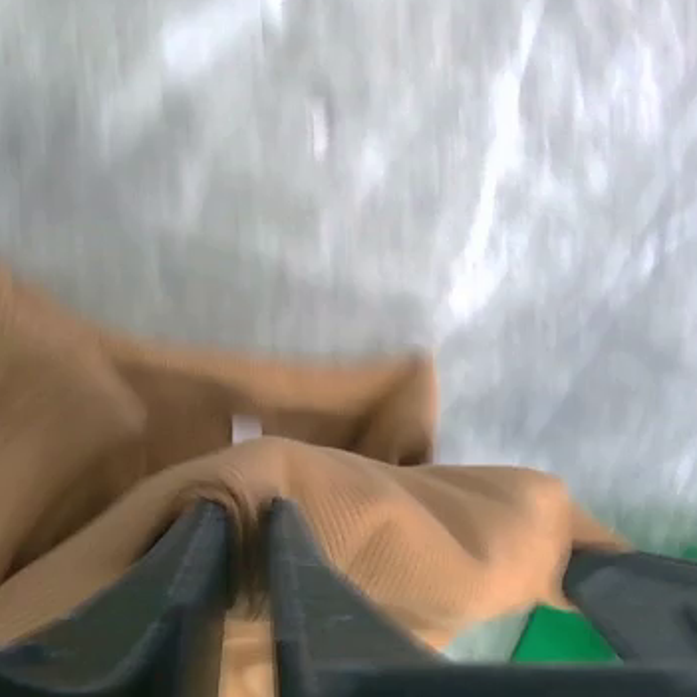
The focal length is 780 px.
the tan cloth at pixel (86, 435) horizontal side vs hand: left
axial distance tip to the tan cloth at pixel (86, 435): 47 mm
